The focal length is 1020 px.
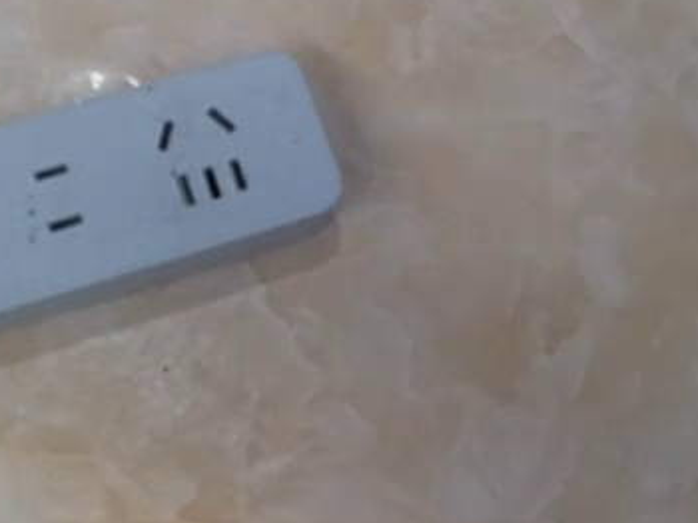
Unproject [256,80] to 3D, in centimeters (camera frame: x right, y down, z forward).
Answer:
(-2.2, -4.3, 24.2)

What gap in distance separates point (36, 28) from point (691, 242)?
0.191 metres

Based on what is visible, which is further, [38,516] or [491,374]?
[491,374]

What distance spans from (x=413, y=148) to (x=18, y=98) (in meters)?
0.107

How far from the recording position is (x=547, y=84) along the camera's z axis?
283 mm

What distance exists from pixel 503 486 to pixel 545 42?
0.125 m

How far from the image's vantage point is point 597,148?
28.1 cm

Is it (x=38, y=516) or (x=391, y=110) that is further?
(x=391, y=110)

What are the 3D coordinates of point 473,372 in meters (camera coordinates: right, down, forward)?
(0.032, 0.029, 0.262)

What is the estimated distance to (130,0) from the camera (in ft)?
0.885

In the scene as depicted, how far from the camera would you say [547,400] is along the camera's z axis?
0.863ft

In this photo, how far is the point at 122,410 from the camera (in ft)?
0.808

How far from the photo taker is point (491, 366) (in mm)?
263

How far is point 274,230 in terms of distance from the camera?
0.237 metres

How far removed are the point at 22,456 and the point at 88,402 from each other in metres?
0.021

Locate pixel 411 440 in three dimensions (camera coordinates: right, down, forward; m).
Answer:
(0.016, 0.045, 0.256)

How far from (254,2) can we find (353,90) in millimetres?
37

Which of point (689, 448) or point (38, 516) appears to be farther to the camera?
point (689, 448)

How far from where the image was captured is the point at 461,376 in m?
0.261

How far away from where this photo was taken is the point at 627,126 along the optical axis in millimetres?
284

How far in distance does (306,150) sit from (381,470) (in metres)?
0.081
